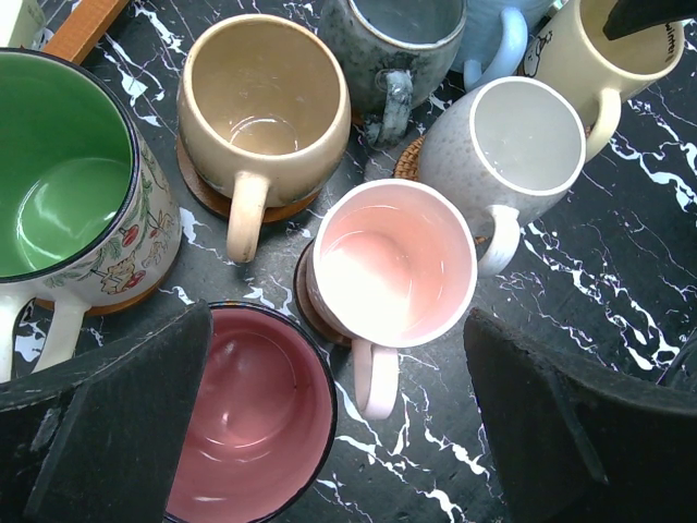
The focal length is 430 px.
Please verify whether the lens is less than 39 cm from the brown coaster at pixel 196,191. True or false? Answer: True.
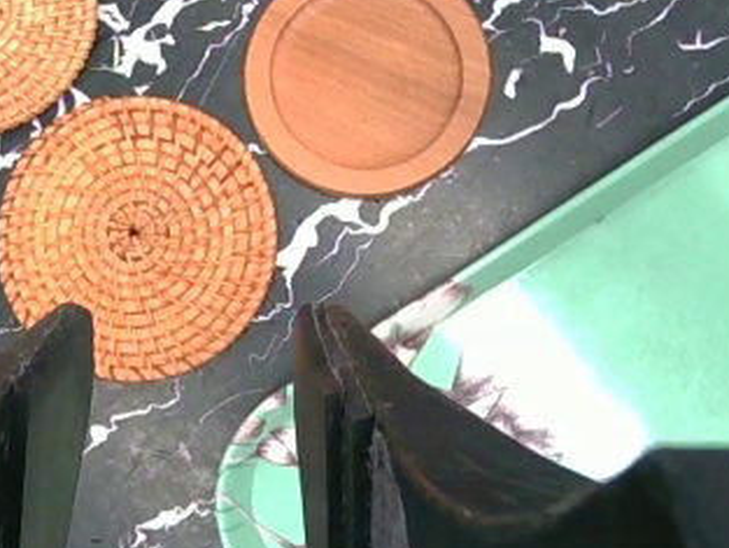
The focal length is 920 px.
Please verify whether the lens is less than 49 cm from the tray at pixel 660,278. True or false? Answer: True.
